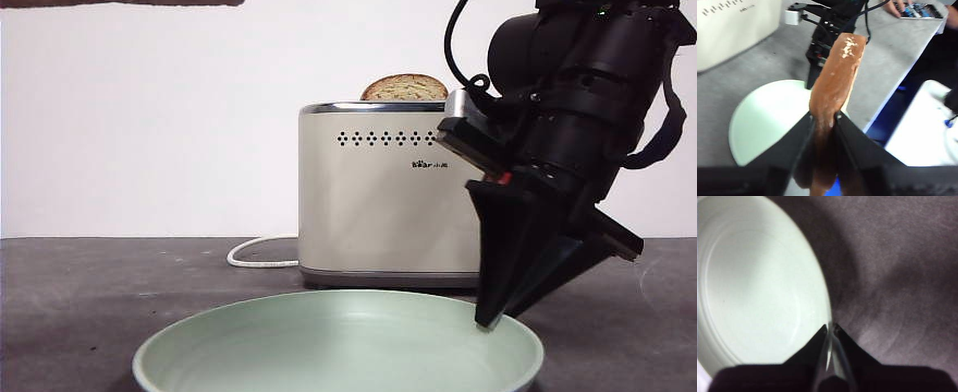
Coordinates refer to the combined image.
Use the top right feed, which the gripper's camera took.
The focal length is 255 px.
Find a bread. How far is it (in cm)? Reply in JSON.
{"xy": [834, 75], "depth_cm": 12.5}
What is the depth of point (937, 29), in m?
0.802
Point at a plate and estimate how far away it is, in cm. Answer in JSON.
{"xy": [767, 117], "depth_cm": 44.8}
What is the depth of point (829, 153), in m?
0.114
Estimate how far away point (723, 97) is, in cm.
46.7
